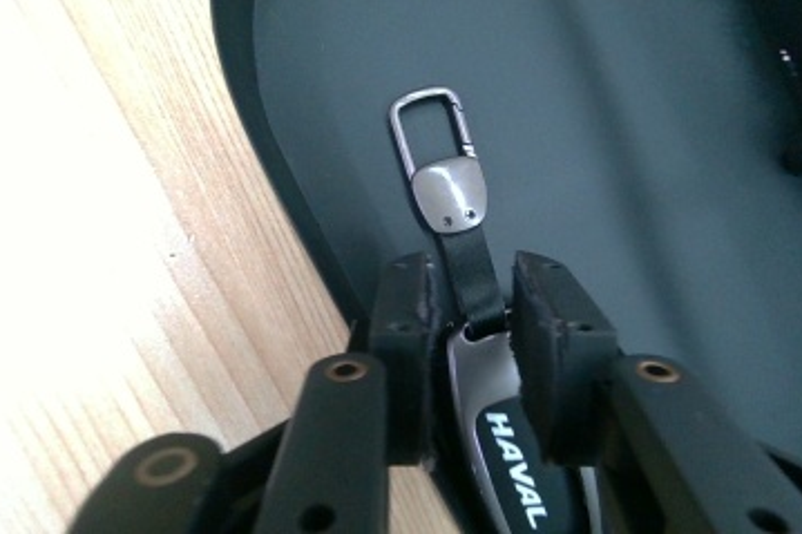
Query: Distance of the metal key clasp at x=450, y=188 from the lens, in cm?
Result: 13.9
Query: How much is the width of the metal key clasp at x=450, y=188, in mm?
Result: 21
